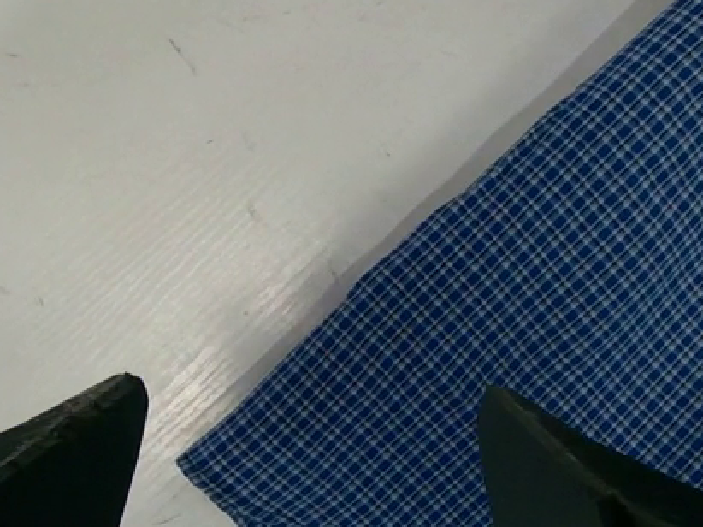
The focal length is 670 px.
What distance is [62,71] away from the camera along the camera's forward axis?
0.263 meters

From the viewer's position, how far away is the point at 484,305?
0.247 metres

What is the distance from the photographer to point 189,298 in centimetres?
25.9

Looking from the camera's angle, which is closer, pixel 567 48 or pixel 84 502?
pixel 84 502

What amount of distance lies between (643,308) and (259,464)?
0.153 m

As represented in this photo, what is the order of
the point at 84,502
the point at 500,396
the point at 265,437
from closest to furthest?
the point at 84,502 < the point at 500,396 < the point at 265,437

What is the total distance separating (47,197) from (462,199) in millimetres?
159

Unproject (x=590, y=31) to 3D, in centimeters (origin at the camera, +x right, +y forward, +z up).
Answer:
(9.2, 26.8, 8.9)

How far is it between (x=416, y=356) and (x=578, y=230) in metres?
0.074

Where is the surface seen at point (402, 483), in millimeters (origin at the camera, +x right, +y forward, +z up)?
(19, 247, -83)

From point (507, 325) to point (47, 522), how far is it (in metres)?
0.183

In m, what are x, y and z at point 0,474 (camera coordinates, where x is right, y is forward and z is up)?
(-0.048, 0.087, -0.029)

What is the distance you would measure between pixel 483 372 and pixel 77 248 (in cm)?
16.2

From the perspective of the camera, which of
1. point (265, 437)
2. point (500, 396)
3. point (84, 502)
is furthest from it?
point (265, 437)

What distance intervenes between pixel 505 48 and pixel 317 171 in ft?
0.284

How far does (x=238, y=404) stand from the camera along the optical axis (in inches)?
9.68

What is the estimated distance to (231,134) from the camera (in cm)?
26.3

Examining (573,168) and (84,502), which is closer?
(84,502)

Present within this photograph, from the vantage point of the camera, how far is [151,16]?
0.869ft

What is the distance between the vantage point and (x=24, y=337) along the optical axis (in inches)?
10.10

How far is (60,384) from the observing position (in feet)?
0.839

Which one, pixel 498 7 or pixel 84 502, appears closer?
pixel 84 502

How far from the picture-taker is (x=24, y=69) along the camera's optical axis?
0.862 ft
